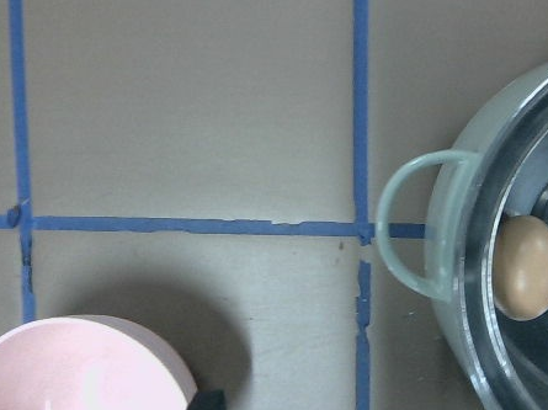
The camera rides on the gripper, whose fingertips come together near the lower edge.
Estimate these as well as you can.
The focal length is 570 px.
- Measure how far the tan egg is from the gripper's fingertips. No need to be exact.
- 17cm
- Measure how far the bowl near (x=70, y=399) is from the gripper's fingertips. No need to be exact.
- 33cm
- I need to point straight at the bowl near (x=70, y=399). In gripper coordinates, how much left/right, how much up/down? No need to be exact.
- left: 21cm, down: 11cm
